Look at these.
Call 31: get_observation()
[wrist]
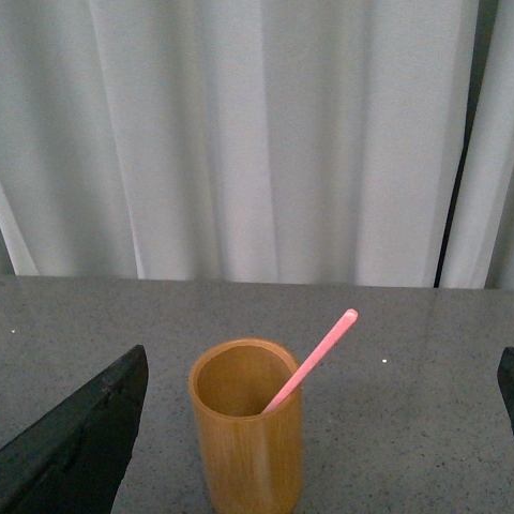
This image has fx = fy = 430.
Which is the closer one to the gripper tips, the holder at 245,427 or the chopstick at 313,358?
the chopstick
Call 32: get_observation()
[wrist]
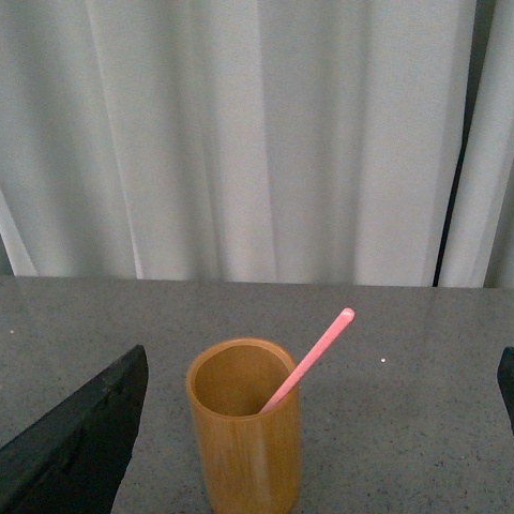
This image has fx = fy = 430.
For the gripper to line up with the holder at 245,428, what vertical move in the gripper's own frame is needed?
16.3cm down
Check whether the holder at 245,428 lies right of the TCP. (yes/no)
no
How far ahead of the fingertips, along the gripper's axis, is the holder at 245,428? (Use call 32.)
11.0cm
